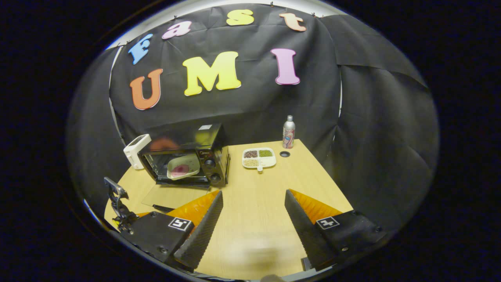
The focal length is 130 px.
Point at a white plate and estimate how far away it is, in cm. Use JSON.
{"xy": [267, 161], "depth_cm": 56.1}
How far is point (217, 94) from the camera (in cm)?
66.9
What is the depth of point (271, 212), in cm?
32.8
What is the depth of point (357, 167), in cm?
58.3
